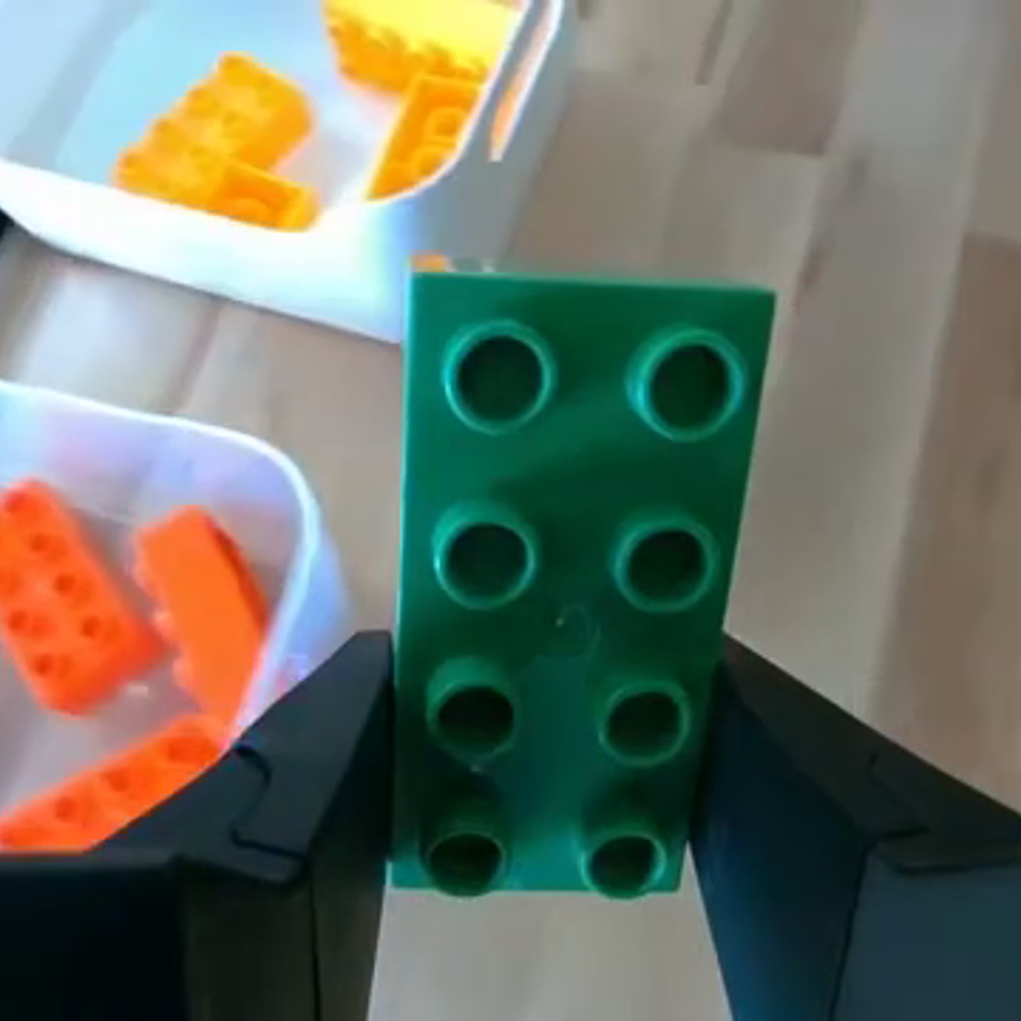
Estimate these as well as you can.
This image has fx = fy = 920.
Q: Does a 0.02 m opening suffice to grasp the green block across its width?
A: no
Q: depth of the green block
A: 0.086 m from the camera.
